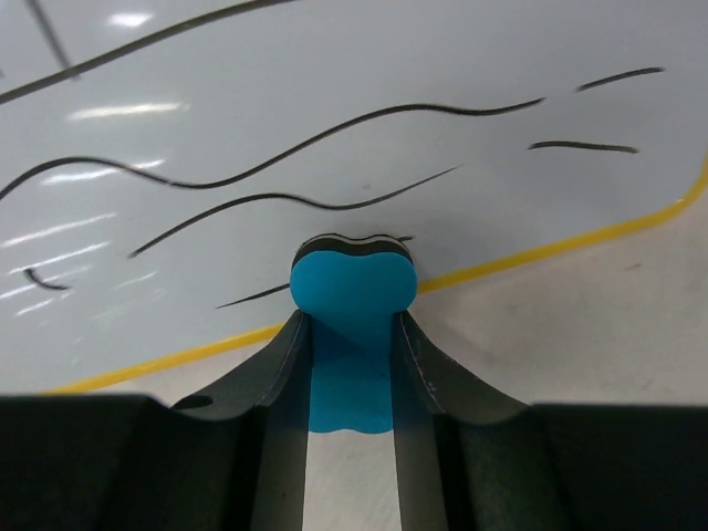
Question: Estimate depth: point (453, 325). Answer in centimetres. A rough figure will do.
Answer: ~20 cm

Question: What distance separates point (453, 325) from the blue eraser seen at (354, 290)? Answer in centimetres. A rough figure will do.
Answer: ~7 cm

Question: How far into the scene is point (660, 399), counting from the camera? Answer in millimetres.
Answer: ~165 mm

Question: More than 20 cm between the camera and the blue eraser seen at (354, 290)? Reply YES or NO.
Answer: NO

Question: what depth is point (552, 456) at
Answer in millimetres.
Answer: ~32 mm

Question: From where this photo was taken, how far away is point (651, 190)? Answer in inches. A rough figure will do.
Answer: ~7 in

